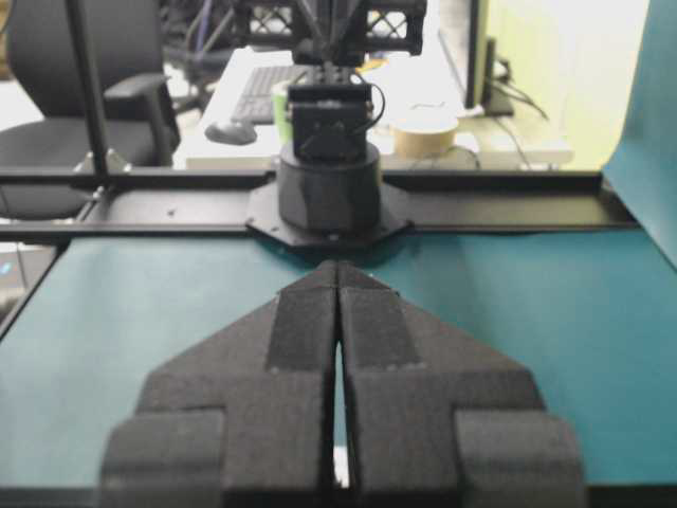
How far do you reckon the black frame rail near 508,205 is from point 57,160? 1.106 meters
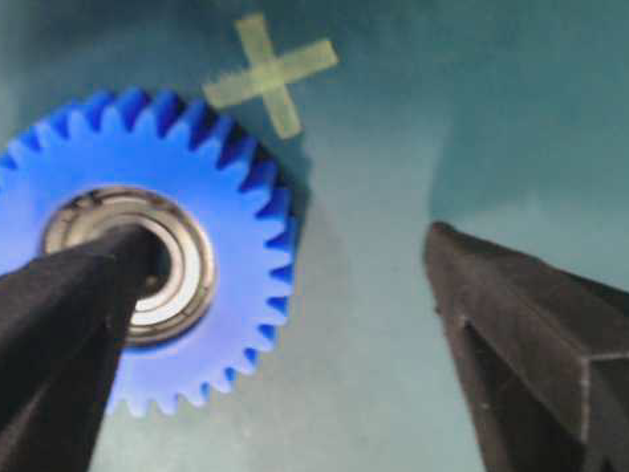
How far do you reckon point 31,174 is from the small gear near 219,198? 0.035 meters
